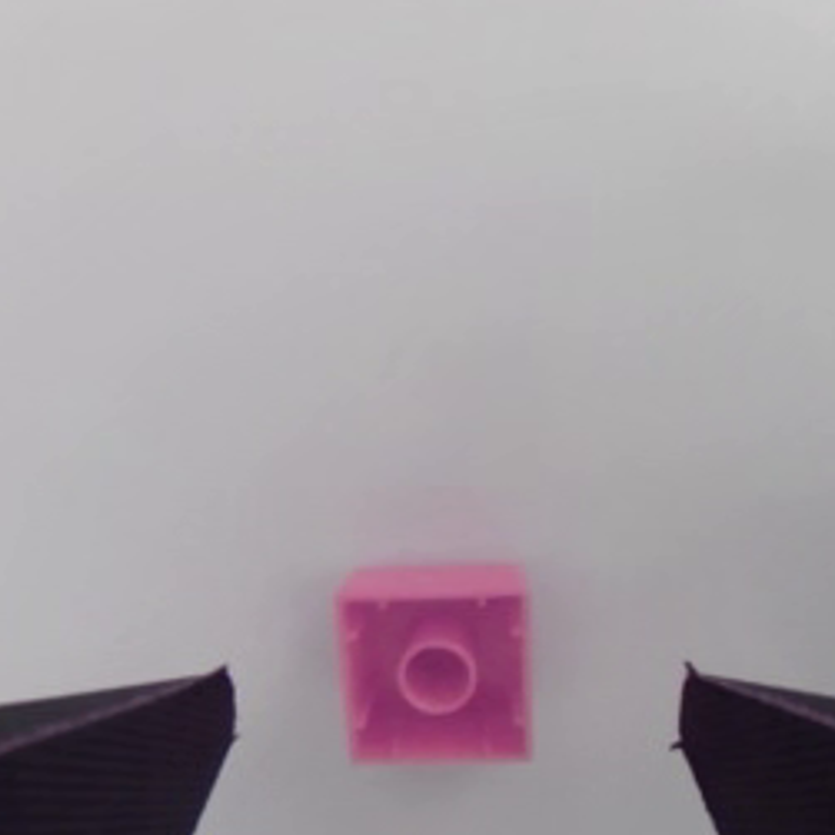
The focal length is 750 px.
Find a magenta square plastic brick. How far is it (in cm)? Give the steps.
Position in the image: (430, 617)
Opposite edges: (340, 663), (523, 663)
Apparent span = 523 - 340 = 183 px
Physical span ≈ 3.1 cm
Distance from the camera = focal length * physical span / apparent span = 750 * 3.1 / 183 = 12.7 cm
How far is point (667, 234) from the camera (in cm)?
13.4
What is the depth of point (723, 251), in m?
0.13
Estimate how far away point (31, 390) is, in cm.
14.3
